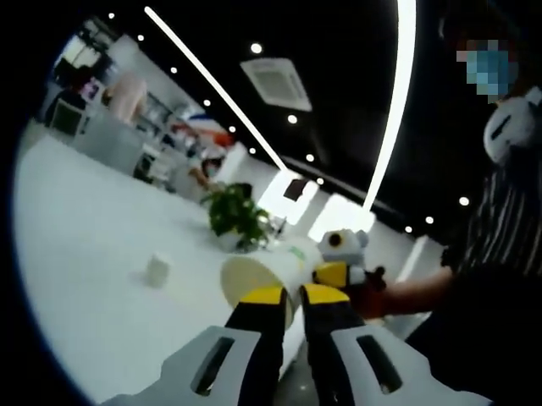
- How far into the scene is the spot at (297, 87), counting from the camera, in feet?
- 6.3 feet.
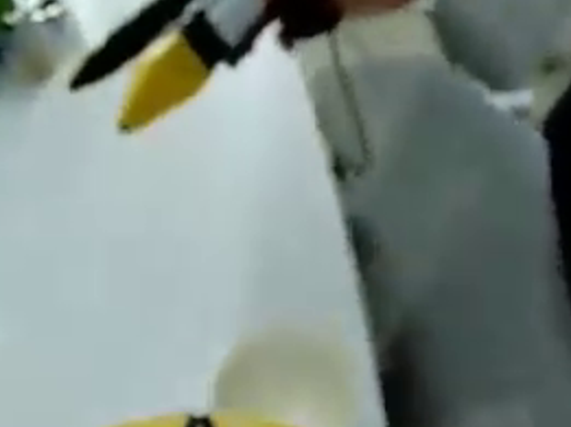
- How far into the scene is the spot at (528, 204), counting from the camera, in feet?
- 0.9 feet.
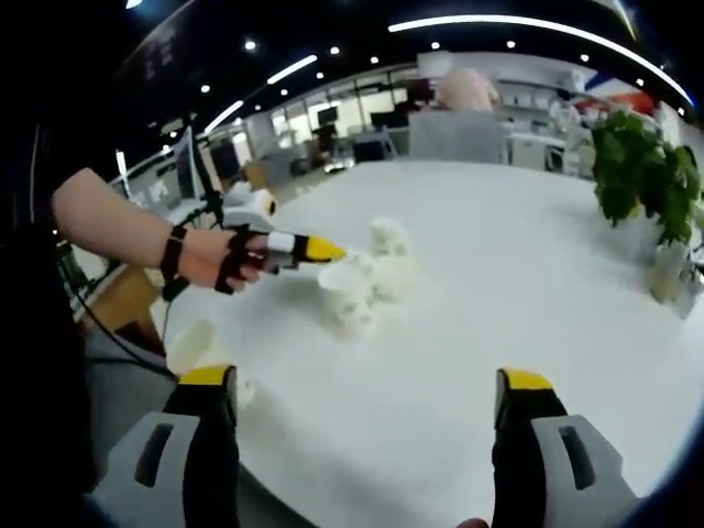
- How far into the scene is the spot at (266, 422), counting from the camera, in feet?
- 0.7 feet.
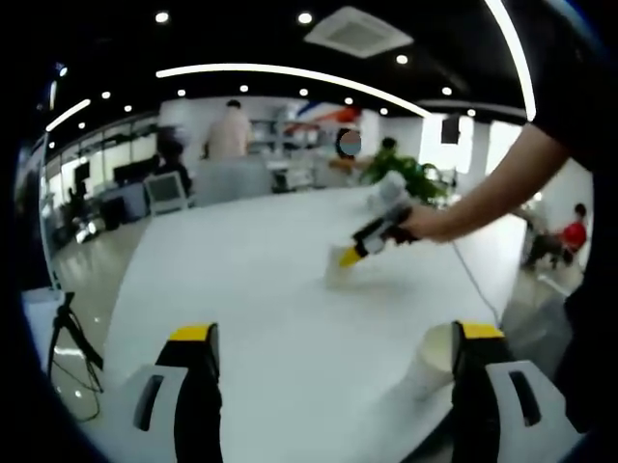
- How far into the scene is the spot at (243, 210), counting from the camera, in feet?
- 3.0 feet.
